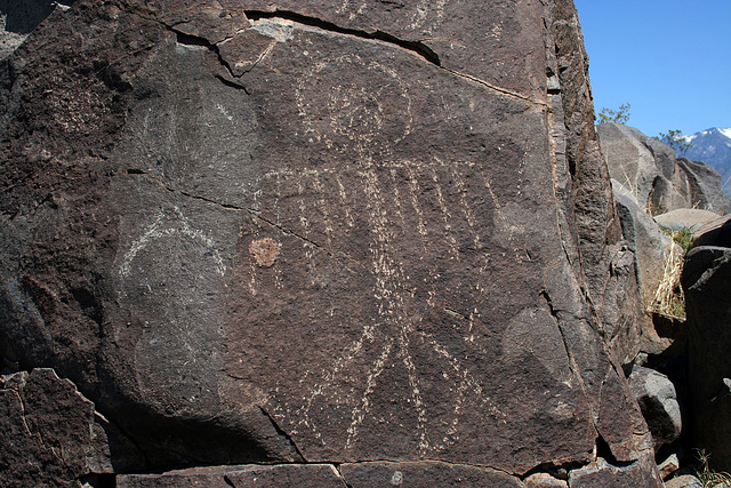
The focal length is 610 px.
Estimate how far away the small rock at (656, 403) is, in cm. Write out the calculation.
Endpoints: (638, 365), (670, 444)
Physical span: about 35.1 cm
Span in pixels = sqrt((670 - 638)^2 + (444 - 365)^2) = 85 px
Depth = focal length * physical span / span in pixels = 610 * 35.1 / 85 = 251.9 cm
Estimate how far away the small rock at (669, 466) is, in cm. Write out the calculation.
Endpoints: (659, 473), (678, 459)
Physical span: about 9.8 cm
Span in pixels = sqrt((678 - 659)^2 + (473 - 459)^2) = 24 px
Depth = focal length * physical span / span in pixels = 610 * 9.8 / 24 = 249.1 cm
